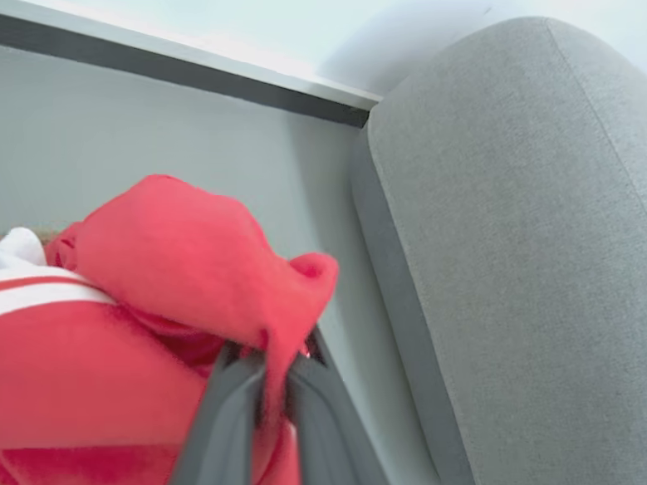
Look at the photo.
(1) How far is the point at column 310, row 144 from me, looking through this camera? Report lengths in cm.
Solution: 65.8 cm
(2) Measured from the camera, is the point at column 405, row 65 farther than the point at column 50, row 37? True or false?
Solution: true
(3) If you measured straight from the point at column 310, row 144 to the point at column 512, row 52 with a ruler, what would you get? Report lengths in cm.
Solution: 30.1 cm
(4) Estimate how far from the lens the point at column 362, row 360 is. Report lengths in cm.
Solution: 53.9 cm
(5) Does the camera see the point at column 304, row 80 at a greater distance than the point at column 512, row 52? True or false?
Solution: true
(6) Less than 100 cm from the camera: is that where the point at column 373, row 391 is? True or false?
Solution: true
